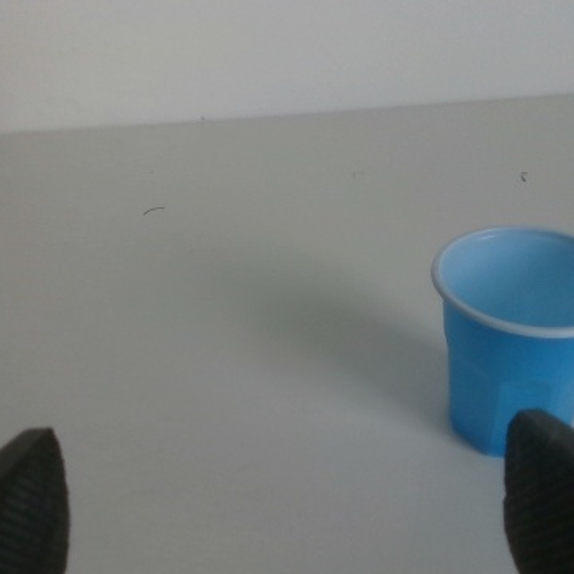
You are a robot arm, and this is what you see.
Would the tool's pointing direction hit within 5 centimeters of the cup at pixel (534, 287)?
No
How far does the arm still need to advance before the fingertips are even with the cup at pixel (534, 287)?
19.5 centimeters or so.
